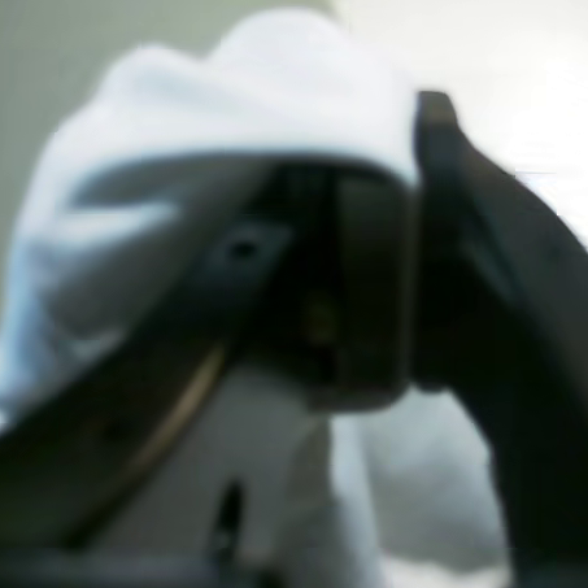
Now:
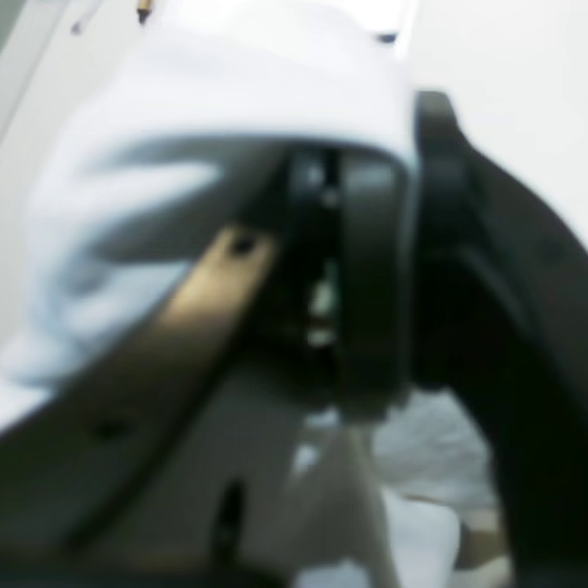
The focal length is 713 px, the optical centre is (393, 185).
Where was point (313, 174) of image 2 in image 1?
moved
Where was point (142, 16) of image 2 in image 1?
hidden
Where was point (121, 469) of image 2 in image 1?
on the gripper
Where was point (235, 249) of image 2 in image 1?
on the gripper
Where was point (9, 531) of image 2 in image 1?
on the gripper
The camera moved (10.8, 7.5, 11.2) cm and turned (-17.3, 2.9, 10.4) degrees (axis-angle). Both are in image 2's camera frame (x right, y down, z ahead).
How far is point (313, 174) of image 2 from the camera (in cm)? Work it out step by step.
Same point in image 1: it moved, so can't triangulate
Estimated depth ~ 9.4 cm
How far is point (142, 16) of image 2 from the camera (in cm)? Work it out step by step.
Same point in image 1: hidden, so can't triangulate
Estimated depth ~ 56.9 cm
